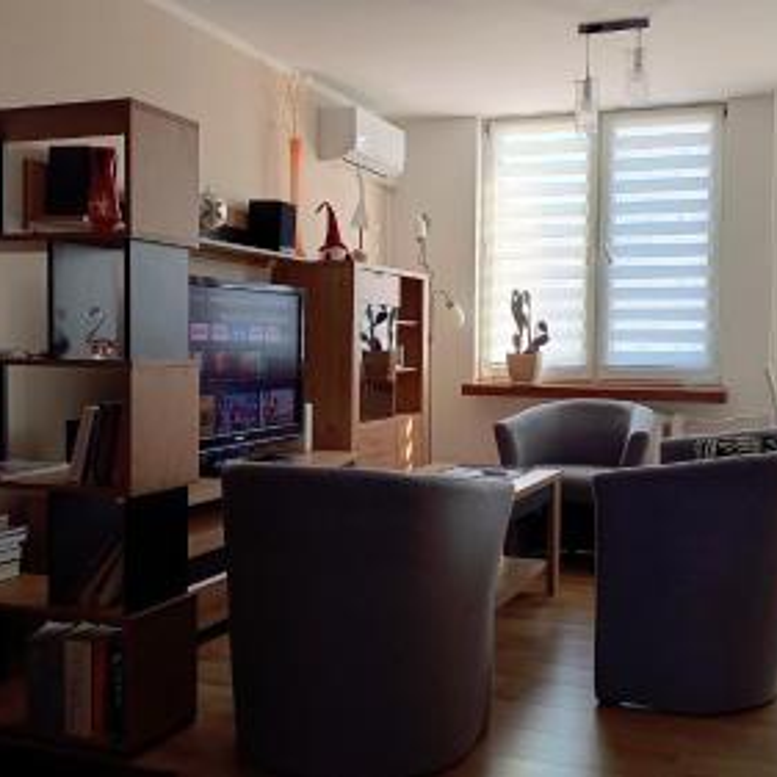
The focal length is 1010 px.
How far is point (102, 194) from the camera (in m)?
2.768
